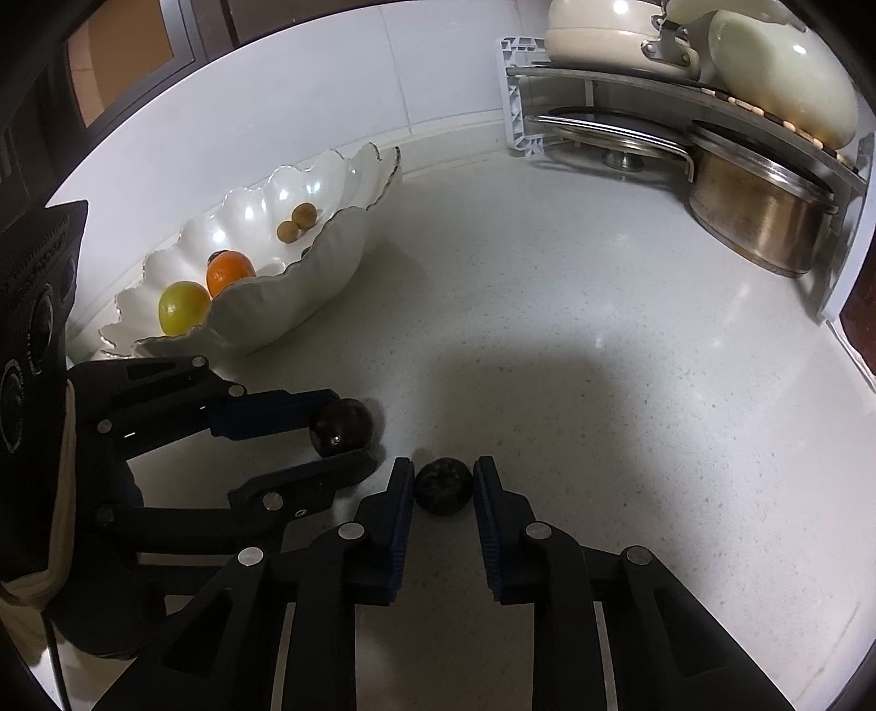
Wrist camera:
<question>Please say which way the bowl @ column 296, row 277 must be moved horizontally for it to be centred in this photo.
A: right B: left</question>
<answer>A</answer>
<question>Is the measured width of the wrinkled black fruit @ column 445, row 482 below 4 cm?
A: No B: Yes</question>
<answer>B</answer>
<question>Left or right: which way does the wrinkled black fruit @ column 445, row 482 travel to reach the bowl @ column 296, row 277 in this shot?
A: right B: left</question>
<answer>B</answer>
<question>in the photo, does the bowl @ column 296, row 277 have to go down or up to get to the wrinkled black fruit @ column 445, row 482?
A: up B: down</question>
<answer>B</answer>
